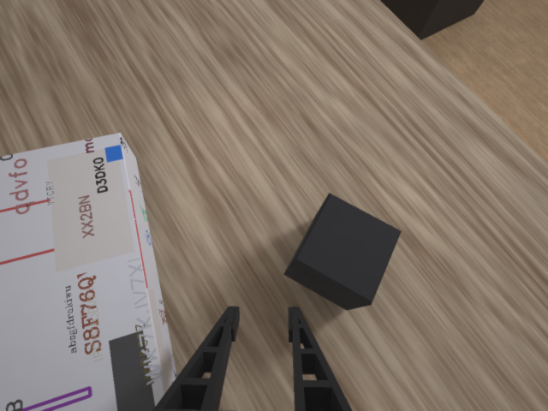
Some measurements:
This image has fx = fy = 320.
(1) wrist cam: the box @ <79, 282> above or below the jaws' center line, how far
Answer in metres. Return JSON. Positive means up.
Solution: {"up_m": 0.017}
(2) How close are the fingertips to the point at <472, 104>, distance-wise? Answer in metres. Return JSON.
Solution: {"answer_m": 0.262}
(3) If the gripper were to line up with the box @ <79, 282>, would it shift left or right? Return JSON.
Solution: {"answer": "left"}
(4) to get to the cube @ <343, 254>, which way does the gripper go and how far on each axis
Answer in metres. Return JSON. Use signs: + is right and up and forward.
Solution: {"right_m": 0.044, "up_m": 0.029, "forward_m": 0.013}
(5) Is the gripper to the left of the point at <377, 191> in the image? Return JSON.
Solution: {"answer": true}
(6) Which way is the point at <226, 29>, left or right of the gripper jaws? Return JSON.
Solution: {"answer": "left"}
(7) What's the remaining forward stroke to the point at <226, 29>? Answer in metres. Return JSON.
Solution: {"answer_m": 0.181}
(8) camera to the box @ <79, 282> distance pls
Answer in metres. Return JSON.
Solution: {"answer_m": 0.172}
